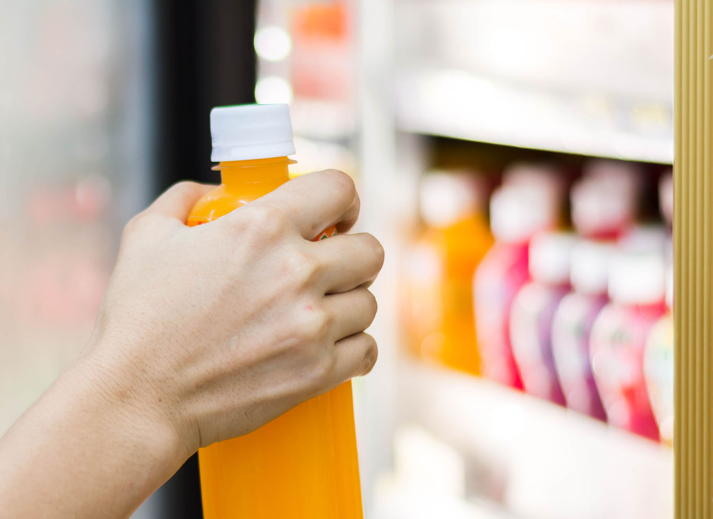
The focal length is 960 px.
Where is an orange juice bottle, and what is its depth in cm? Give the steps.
Position in the image: (446, 271)
Opposite edges: (440, 363), (452, 171)
Size in the image = √((452 − 440)² + (363 − 171)²) = 192 px
True size ≈ 16.8 cm
Depth = focal length × true size ÷ size in the image = 960 × 16.8 ÷ 192 = 84.0 cm
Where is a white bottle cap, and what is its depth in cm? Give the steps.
Position in the image: (251, 132)
Opposite edges: (210, 134), (292, 130)
Size in the image = √((292 − 210)² + (134 − 130)²) = 82 px
True size ≈ 4.1 cm
Depth = focal length × true size ÷ size in the image = 960 × 4.1 ÷ 82 = 48.0 cm
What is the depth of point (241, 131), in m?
0.48
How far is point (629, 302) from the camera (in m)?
0.66
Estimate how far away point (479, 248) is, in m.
0.83
